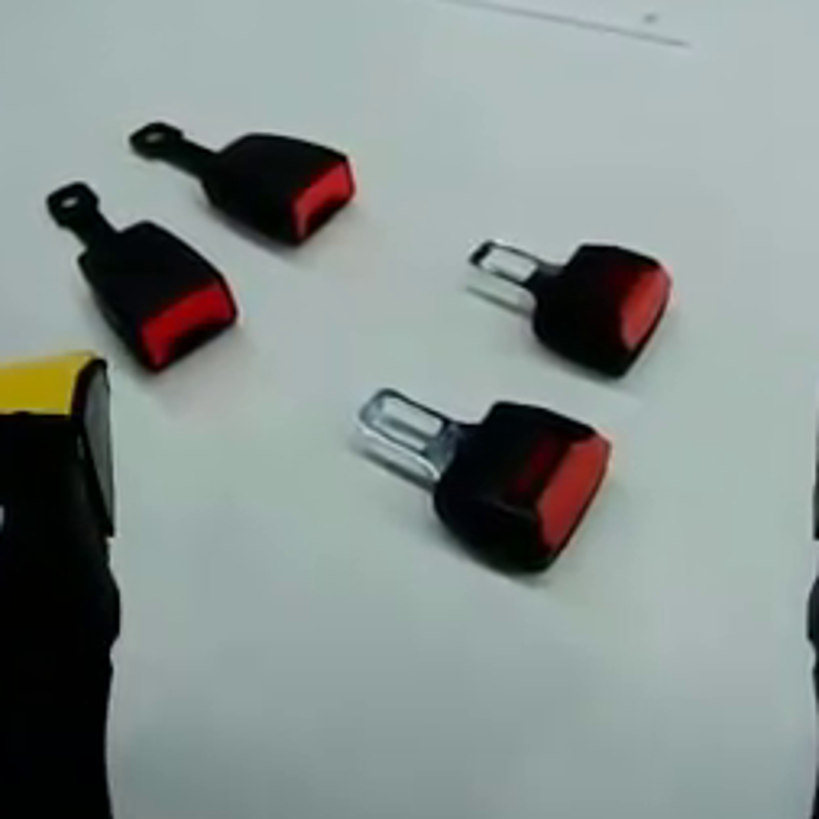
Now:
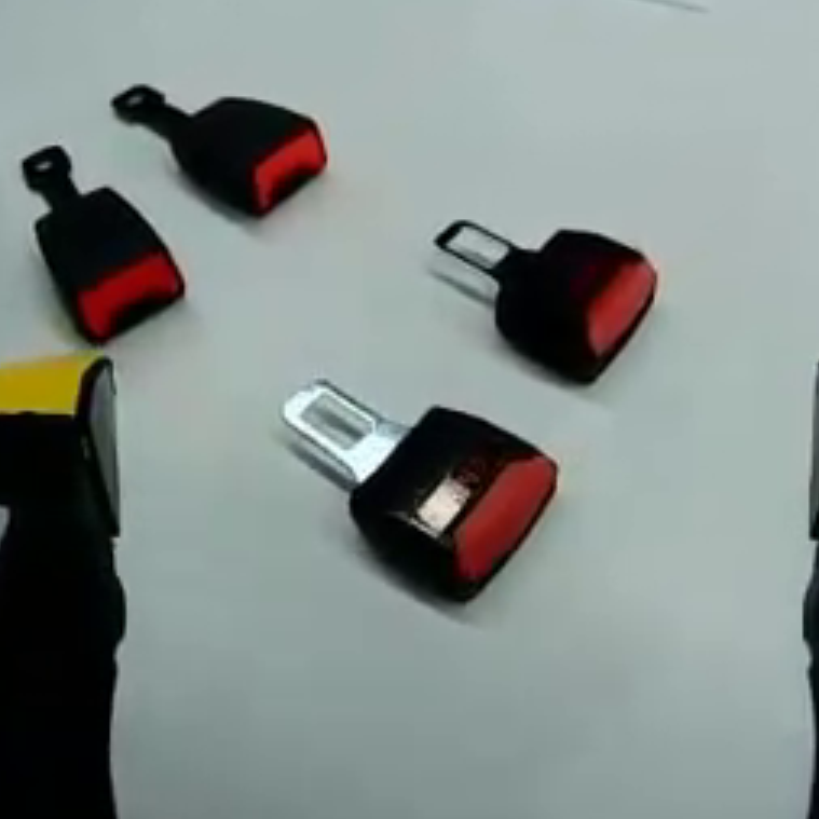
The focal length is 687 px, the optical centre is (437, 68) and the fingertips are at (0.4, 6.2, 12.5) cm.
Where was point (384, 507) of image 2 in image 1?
[467, 493]
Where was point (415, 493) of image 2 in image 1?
[495, 478]
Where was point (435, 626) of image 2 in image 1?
[513, 595]
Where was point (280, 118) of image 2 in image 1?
[309, 152]
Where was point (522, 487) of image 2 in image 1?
[585, 465]
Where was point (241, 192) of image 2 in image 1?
[279, 223]
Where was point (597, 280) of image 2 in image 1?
[621, 287]
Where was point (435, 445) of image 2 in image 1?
[505, 434]
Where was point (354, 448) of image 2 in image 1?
[426, 448]
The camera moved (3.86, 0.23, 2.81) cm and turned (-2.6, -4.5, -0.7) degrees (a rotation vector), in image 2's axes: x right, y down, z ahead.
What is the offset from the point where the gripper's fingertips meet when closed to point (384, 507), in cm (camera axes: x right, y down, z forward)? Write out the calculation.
In image 1: (467, 493)
Lens distortion: too large to triangulate
Depth by eye ≈ 16.3 cm
Right of the camera ≈ -1.5 cm
Down from the camera ≈ 12.3 cm
From the fingertips = (right, down, depth) − fingertips = (-1.5, 12.3, 16.3) − (0.4, 6.2, 12.5) = (-1.9, 6.1, 3.8) cm
Is that point where the fingertips would close? no
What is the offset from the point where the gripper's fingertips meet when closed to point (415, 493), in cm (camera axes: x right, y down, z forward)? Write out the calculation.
In image 1: (495, 478)
Lens distortion: too large to triangulate
Depth by eye ≈ 16.4 cm
Right of the camera ≈ -0.6 cm
Down from the camera ≈ 11.8 cm
From the fingertips = (right, down, depth) − fingertips = (-0.6, 11.8, 16.4) − (0.4, 6.2, 12.5) = (-1.0, 5.6, 3.9) cm
Is that point where the fingertips would close? no
